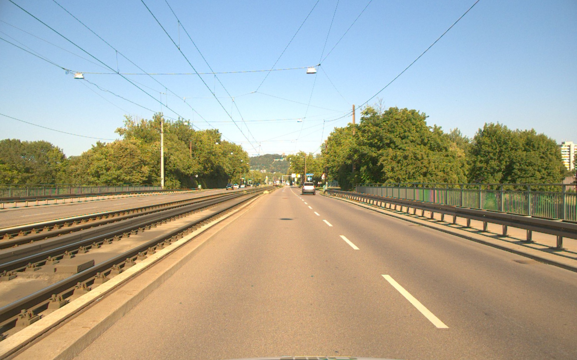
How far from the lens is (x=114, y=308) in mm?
5376

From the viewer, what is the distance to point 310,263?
9.12 m

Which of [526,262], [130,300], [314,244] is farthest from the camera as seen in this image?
[314,244]

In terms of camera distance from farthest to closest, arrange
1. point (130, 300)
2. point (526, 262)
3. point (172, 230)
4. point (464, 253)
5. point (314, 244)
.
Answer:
point (172, 230) > point (314, 244) > point (464, 253) > point (526, 262) > point (130, 300)

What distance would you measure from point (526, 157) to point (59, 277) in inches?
3198

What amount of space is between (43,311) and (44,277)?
84.2 inches

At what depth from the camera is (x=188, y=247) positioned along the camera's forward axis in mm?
10113

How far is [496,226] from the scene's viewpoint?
51.8ft

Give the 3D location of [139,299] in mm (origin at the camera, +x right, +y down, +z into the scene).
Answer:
(-1890, 1436, 5971)

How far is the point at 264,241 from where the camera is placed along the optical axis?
12.1 meters

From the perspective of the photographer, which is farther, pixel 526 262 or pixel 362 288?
pixel 526 262

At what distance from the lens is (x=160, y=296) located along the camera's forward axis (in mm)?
6528

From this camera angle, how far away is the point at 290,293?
22.1 ft

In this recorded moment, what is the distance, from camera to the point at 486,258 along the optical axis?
33.7 ft

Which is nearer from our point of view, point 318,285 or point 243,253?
point 318,285

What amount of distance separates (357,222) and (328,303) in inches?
497

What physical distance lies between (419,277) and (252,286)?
2.71 meters

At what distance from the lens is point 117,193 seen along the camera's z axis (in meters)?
48.3

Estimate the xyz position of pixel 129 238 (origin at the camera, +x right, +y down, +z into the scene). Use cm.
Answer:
(-425, 153, 1260)

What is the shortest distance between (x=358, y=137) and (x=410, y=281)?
187 feet

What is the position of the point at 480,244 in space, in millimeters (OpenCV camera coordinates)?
(4808, 1652, 12447)

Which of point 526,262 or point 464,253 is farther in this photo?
point 464,253

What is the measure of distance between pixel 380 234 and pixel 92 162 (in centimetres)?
6901
